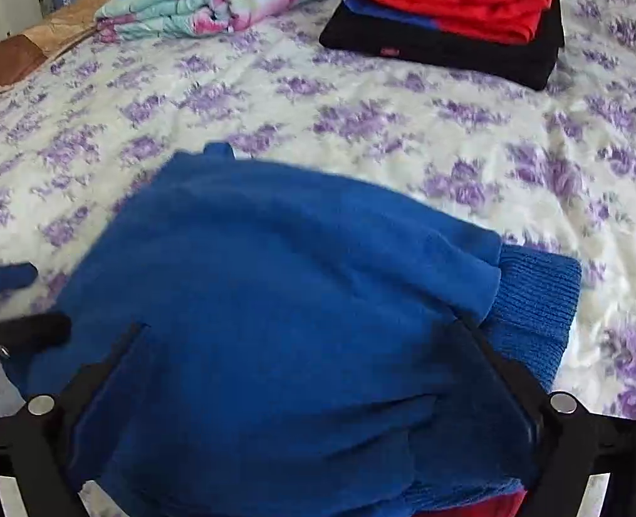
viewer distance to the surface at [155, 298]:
0.131 m
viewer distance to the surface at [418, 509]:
0.099 m
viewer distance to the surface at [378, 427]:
0.107 m
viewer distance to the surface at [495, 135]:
0.262 m
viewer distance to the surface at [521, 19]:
0.299 m
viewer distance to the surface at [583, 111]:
0.288 m
